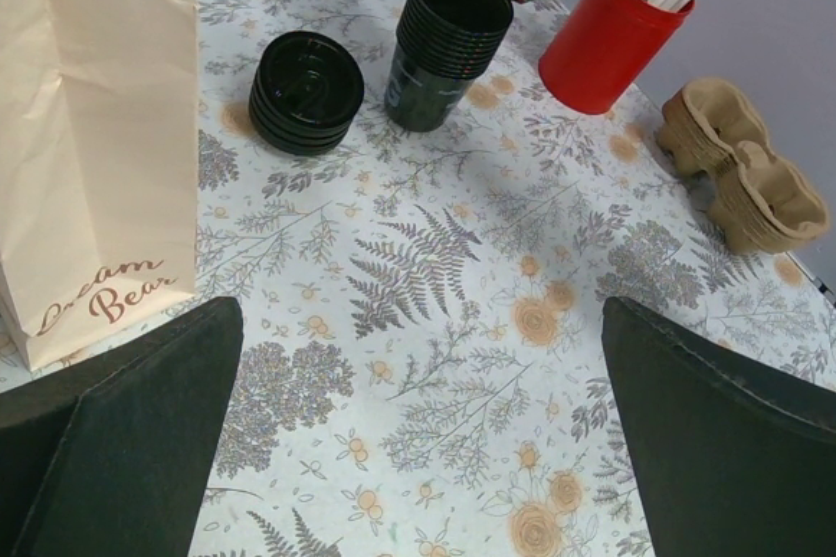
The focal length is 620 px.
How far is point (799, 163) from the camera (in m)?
0.765
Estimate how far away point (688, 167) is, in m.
0.721
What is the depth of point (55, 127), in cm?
26.9
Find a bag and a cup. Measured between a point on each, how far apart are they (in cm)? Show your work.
Bag: at (16, 5), depth ≈ 21.8 cm
Cup: at (458, 19), depth ≈ 55.3 cm
Difference in the image plane ≈ 20.0 cm
Depth difference = 55.3 − 21.8 = 33.5 cm
Total distance = √(difference in the image plane² + depth difference²) = √(20.0² + 33.5²) = 39.0 cm
